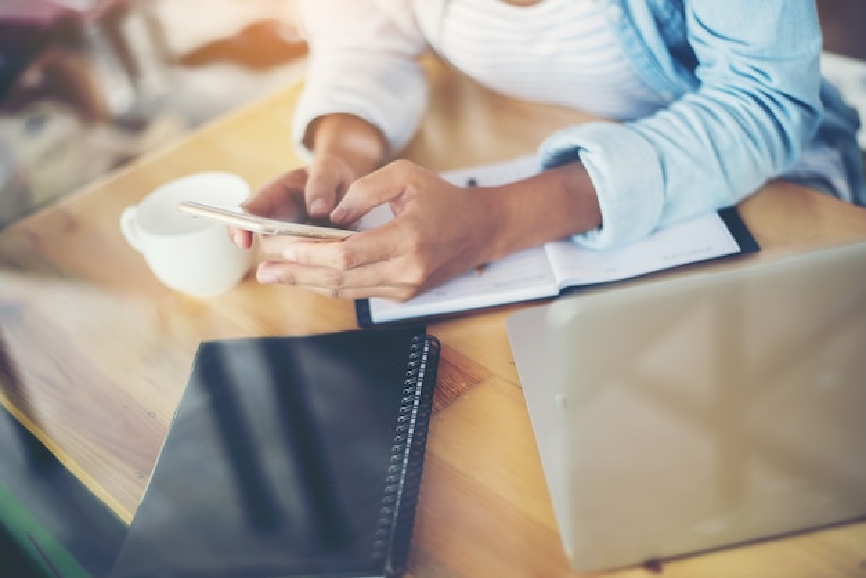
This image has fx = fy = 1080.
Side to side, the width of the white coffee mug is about 0.096 m.
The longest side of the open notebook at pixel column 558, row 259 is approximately 0.303 m.
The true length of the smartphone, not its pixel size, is 0.122 m.
